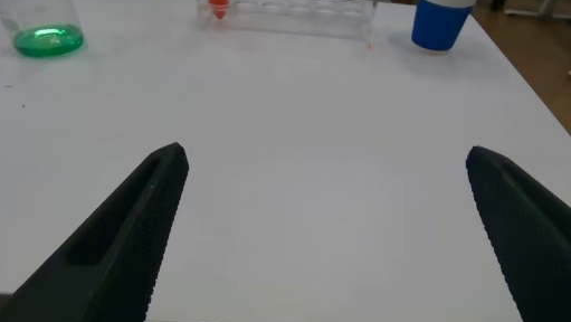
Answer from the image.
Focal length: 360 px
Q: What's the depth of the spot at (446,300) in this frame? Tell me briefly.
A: The spot at (446,300) is at a depth of 23.2 centimeters.
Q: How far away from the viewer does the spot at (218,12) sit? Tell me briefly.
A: Relative to the camera, the spot at (218,12) sits at a depth of 50.3 centimeters.
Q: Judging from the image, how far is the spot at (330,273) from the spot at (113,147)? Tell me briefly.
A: The distance of the spot at (330,273) from the spot at (113,147) is about 21.9 centimeters.
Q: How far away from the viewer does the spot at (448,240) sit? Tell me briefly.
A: The distance between the lens and the spot at (448,240) is 26.8 centimeters.
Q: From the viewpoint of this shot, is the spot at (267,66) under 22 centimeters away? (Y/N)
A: N
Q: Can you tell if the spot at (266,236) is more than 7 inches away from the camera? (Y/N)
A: Y
